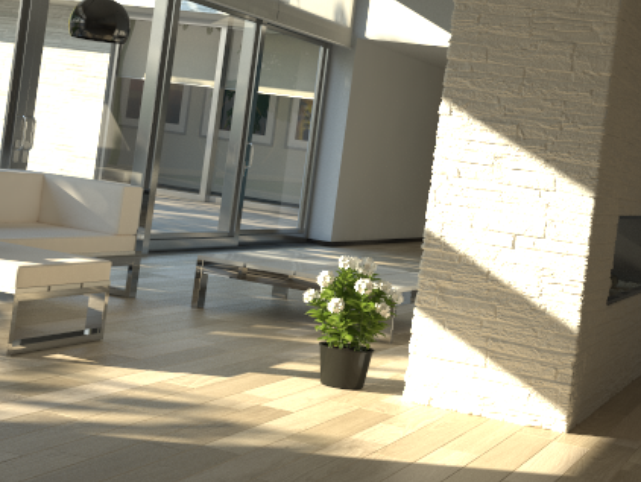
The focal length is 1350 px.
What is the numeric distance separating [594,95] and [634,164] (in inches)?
38.6

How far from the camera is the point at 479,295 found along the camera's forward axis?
5.62 m

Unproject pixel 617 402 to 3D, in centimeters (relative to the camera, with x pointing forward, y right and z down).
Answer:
(647, 140, 75)

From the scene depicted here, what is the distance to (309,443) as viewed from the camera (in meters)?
4.70

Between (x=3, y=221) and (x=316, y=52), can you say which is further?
(x=316, y=52)

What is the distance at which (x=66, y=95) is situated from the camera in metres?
9.20

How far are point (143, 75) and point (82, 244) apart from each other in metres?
3.12

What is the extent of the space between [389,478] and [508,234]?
1.54m

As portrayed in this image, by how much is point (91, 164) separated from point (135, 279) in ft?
6.50

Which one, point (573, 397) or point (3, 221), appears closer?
point (573, 397)

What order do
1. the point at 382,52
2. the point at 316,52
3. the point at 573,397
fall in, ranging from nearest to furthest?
the point at 573,397, the point at 316,52, the point at 382,52

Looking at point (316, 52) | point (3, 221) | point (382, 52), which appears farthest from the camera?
point (382, 52)

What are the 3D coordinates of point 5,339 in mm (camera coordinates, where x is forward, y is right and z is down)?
(5550, -1287, 399)

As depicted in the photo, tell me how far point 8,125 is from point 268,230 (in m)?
4.93

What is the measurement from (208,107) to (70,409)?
696 cm

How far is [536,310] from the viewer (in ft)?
18.2

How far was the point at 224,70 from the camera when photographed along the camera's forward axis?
11626 mm

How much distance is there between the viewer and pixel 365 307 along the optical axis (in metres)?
5.81

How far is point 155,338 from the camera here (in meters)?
6.54

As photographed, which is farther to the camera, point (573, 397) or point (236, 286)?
point (236, 286)

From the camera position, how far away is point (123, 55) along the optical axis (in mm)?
9832

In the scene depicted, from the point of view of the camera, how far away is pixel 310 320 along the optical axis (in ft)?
26.2

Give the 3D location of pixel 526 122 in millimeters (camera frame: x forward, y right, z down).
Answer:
(5531, 848, -489)
